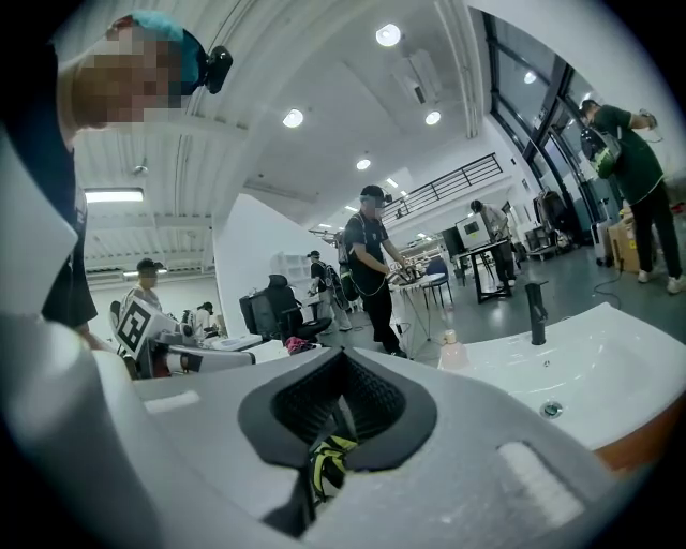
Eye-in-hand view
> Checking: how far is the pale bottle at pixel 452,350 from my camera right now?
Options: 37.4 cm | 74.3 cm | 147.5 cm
37.4 cm
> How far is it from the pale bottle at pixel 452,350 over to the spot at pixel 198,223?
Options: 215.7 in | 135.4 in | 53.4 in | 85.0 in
135.4 in
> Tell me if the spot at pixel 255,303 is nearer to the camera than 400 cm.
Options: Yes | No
Yes
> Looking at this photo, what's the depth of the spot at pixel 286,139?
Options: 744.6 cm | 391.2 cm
391.2 cm
